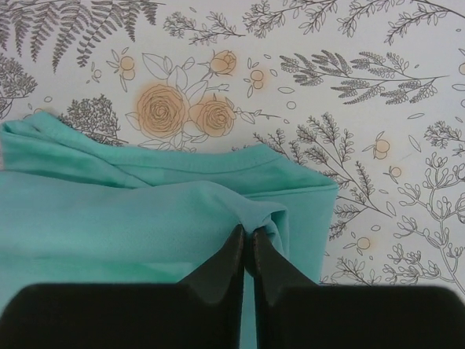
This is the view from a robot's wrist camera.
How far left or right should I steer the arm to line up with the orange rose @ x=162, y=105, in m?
left: 0.064 m
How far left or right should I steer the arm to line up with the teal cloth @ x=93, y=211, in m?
left: 0.099 m
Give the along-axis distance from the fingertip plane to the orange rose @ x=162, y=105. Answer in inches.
4.4 in
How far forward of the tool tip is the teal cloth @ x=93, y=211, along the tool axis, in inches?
1.3 in
